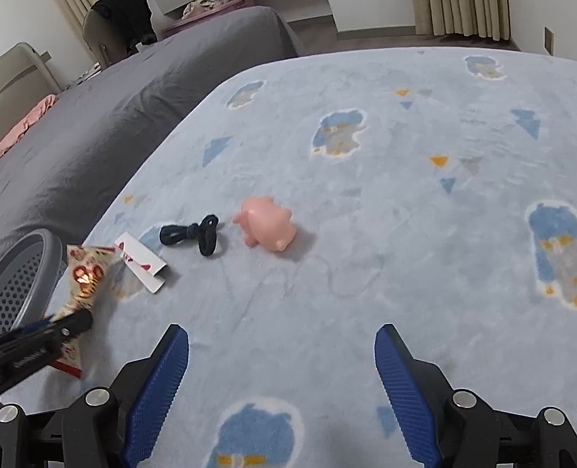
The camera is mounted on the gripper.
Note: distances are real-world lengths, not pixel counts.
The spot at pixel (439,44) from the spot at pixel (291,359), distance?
Just about 184.5 cm.
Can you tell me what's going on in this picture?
A gripper with two dark, rounded fingers reaches over a pale surface decorated with scattered blue and tan patches. A few small objects sit toward the left and middle, including a pink pig-shaped figure, a bent black item, a small white piece and a brown-and-white packet. A grey couch-like piece of furniture is visible behind, at the upper left.
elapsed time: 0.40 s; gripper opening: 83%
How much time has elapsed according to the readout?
The elapsed time is 0.40 s.
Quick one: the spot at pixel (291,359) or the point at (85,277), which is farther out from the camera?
The point at (85,277) is deeper.
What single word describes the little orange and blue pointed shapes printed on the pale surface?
Triangles
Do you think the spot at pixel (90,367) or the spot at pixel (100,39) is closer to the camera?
The spot at pixel (90,367) is closer to the camera.
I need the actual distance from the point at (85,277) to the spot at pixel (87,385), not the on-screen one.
It comes to 9.5 cm.
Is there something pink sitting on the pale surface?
Yes, a small pink pig-shaped object is sitting on it.
